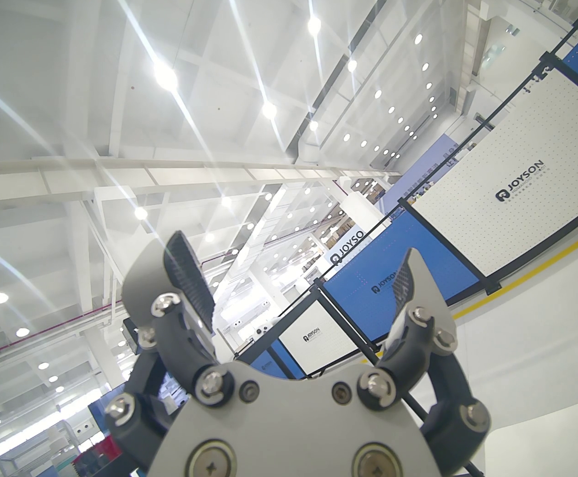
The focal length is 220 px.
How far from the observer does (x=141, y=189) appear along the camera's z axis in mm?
5738

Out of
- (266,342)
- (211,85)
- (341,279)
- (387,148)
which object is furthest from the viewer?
(387,148)

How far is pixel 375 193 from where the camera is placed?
1304.1cm

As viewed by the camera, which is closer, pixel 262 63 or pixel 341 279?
pixel 341 279

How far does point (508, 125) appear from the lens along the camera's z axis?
156.6 cm

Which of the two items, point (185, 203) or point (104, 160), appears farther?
point (185, 203)

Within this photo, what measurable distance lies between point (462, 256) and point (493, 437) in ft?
6.74

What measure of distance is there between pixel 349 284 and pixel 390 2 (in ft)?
33.63

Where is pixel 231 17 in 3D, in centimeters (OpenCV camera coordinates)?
(-150.1, -566.0, 527.7)

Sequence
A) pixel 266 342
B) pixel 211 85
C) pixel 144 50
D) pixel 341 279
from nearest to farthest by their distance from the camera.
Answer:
pixel 266 342, pixel 341 279, pixel 144 50, pixel 211 85

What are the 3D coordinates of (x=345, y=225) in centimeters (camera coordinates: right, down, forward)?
(331.3, -76.9, 1280.1)

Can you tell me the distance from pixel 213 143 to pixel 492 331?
8548 millimetres

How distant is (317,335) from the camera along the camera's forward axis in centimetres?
313.1

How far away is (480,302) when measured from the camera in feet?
6.13

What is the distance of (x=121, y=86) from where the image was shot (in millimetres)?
4674

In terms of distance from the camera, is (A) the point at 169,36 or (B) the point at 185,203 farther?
(B) the point at 185,203

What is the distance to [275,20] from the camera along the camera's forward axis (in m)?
5.87

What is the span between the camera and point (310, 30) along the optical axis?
21.600 feet

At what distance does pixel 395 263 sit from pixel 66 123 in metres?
7.03

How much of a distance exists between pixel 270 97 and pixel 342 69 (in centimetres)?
336.2

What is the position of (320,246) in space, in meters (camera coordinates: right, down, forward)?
(1.865, 0.464, 12.809)

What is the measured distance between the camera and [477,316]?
1.74 metres

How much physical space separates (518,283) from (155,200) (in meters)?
8.52
